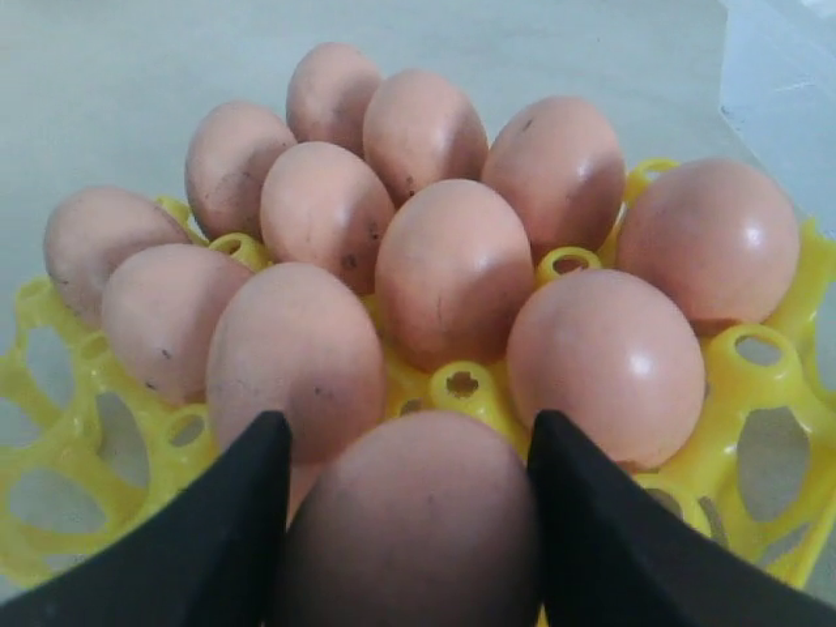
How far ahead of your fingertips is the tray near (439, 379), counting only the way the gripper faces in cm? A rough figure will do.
About 3 cm.
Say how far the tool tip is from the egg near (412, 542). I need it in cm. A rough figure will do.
About 3 cm.
